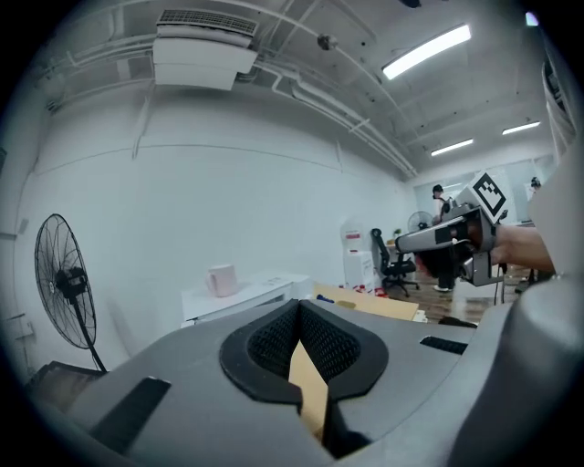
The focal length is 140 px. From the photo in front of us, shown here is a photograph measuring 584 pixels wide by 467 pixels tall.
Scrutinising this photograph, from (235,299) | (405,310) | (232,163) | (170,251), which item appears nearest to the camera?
(235,299)

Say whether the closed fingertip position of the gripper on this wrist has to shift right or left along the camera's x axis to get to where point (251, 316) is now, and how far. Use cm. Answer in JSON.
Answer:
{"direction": "left", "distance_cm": 3.4}

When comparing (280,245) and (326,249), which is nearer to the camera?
(280,245)

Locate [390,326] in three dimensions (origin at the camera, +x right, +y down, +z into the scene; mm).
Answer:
(46, 46, 50)

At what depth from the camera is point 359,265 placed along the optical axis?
1761mm

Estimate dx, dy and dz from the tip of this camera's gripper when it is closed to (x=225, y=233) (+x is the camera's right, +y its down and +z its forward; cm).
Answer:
(-59.8, -2.9, 99.0)

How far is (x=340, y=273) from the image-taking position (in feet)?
6.12

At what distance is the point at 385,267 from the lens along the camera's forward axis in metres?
2.45

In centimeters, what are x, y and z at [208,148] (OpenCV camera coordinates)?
(-82.3, -79.0, 106.5)

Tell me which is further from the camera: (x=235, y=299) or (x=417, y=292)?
(x=417, y=292)

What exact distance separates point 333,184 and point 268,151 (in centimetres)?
105.6

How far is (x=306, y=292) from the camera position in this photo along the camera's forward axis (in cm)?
50.5

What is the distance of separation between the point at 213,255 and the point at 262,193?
73.5 centimetres

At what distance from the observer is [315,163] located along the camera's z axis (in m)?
1.81

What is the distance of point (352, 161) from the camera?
240.5 cm

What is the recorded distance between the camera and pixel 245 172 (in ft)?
4.10

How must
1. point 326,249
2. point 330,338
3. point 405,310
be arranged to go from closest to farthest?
point 330,338
point 405,310
point 326,249

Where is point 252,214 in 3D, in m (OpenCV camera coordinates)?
(-0.400, -0.153, 1.249)

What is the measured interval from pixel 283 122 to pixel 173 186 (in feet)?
5.12

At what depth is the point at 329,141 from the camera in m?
2.09

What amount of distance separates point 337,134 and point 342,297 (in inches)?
108.35

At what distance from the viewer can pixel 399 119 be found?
8.052 ft

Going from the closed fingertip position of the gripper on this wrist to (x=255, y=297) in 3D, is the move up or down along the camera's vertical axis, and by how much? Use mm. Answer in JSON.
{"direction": "down", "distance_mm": 148}

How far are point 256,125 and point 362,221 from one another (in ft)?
7.24

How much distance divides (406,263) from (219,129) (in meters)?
3.58

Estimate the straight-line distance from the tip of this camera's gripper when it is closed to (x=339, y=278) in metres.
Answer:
1.95

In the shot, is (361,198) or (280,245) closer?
(280,245)
